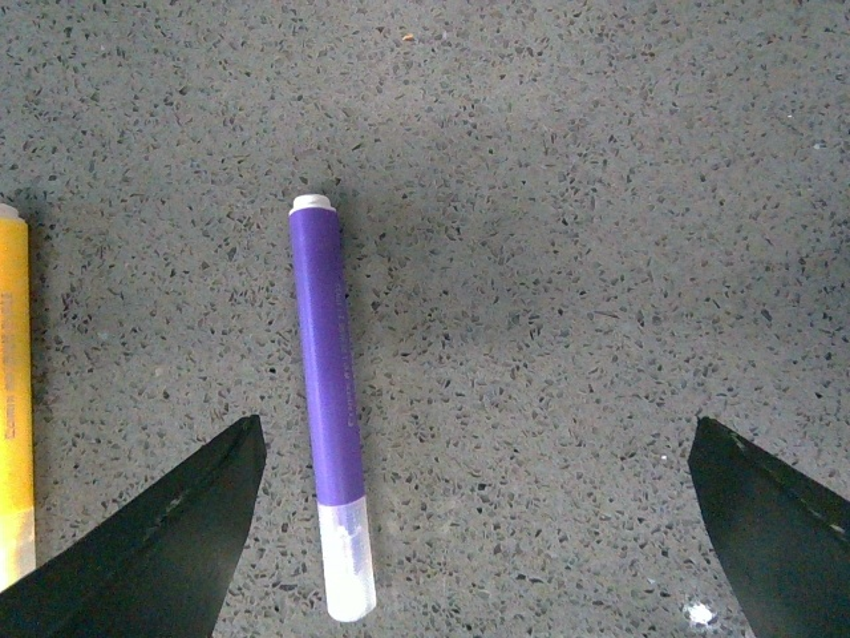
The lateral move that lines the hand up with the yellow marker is 13.6cm left.
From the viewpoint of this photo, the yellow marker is 16.4cm away.
